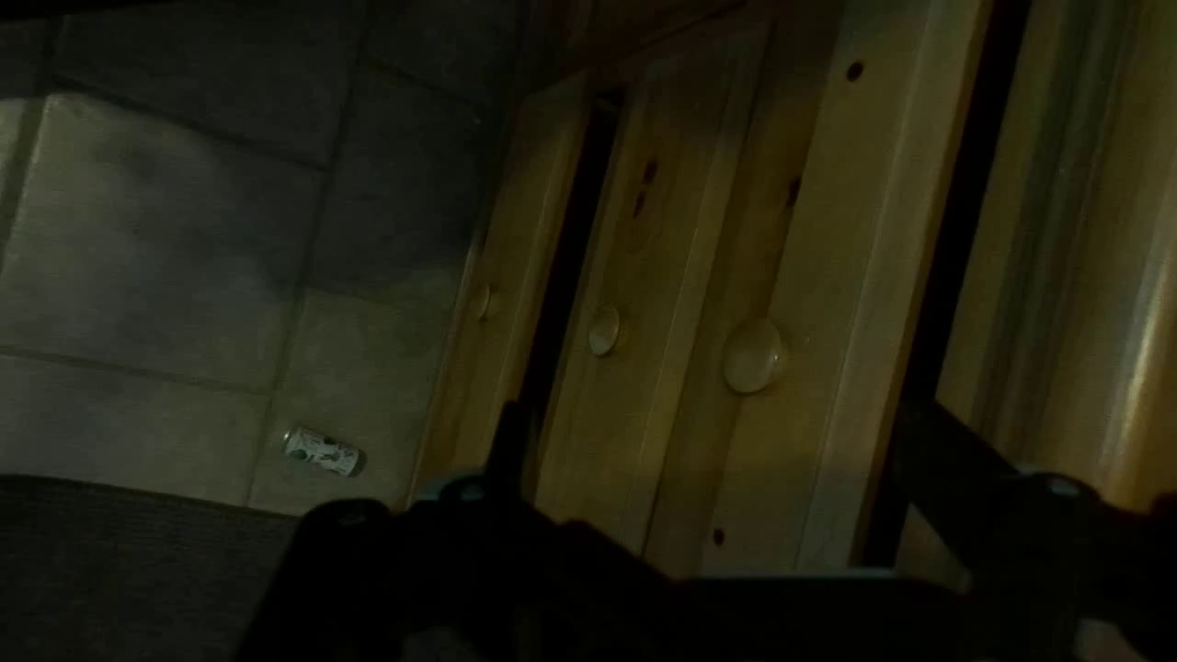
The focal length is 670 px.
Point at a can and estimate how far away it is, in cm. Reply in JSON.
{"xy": [323, 450], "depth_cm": 94.3}
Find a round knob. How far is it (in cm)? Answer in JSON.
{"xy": [753, 357], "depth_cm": 42.2}
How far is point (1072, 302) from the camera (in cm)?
27.2
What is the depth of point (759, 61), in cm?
51.4
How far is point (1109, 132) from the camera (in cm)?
27.8
